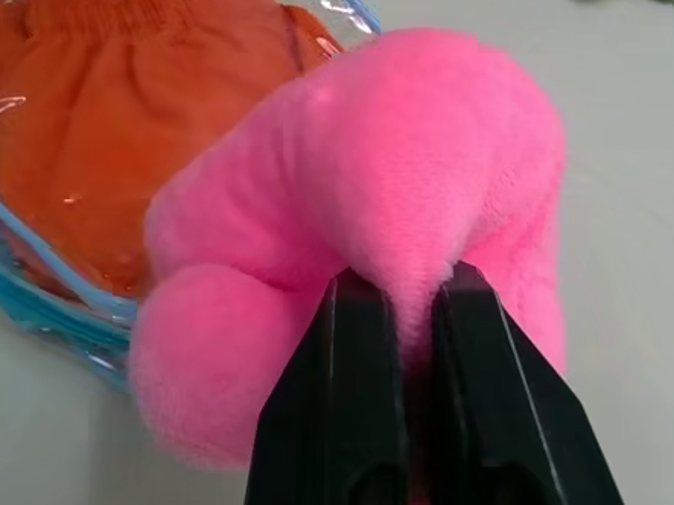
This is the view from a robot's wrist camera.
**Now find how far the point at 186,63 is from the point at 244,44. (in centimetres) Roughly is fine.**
Around 3cm.

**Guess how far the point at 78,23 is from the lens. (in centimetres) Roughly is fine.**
The camera is 26cm from the point at 78,23.

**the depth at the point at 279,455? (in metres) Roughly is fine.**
Roughly 0.06m.

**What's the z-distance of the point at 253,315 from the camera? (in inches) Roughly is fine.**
Its depth is about 4in.

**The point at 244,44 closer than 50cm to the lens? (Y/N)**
Y

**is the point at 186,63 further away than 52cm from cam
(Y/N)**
N

